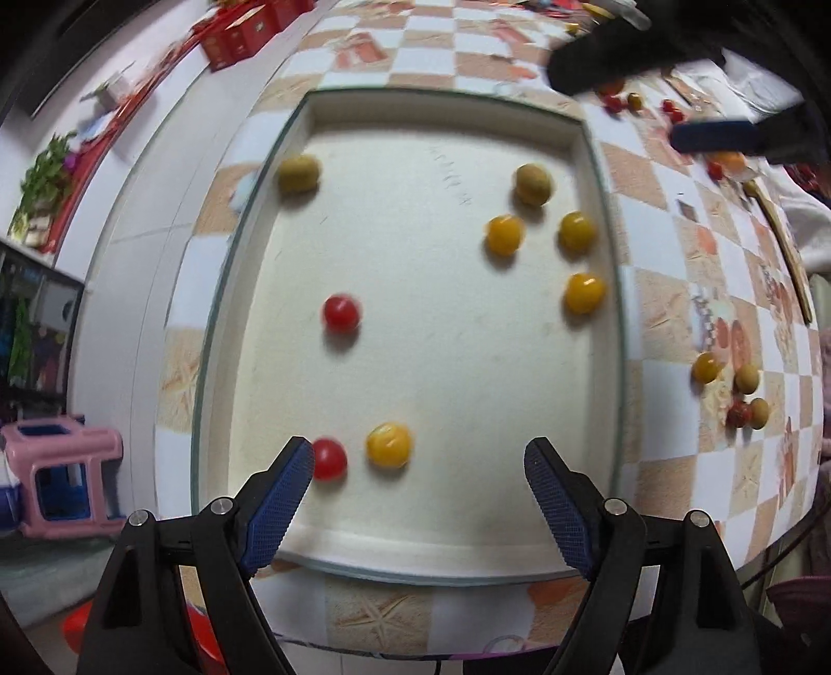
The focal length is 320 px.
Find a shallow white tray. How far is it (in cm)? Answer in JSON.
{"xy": [450, 346], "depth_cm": 16.7}
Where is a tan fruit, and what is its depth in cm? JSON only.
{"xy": [533, 183], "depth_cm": 16.3}
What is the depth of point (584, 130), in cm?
16.5
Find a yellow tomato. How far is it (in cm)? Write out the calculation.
Position in the image: (388, 445)
Edge pixels: (389, 422), (389, 471)
Apparent size = 471 − 422 = 49 px
Actual size ≈ 2.3 cm
Depth = focal length × actual size ÷ apparent size = 320 × 2.3 ÷ 49 = 15.0 cm
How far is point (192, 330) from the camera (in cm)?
16.6
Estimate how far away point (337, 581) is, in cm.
14.4
